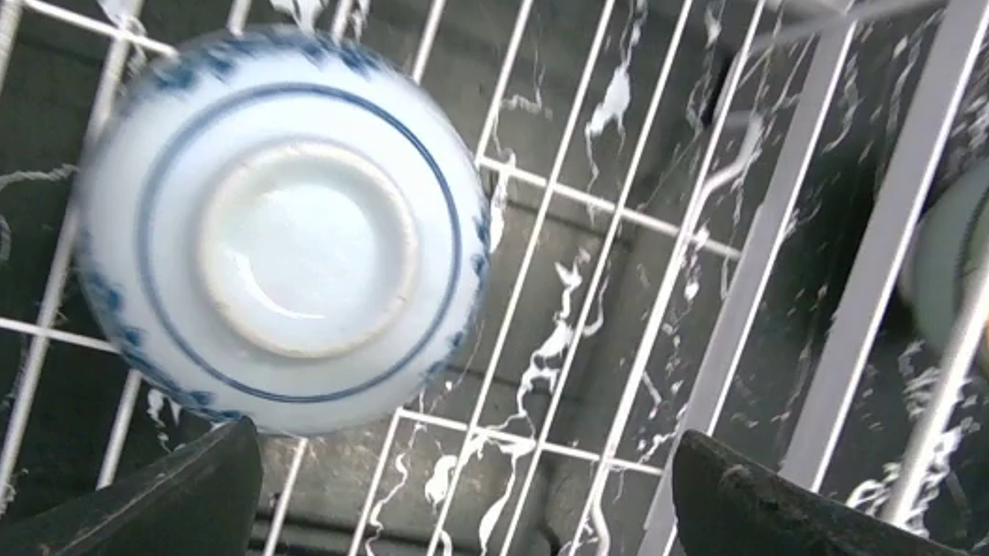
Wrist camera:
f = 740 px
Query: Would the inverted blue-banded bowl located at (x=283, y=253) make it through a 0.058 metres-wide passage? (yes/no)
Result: no
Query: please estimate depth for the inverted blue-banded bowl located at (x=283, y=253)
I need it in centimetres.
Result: about 16.5 centimetres
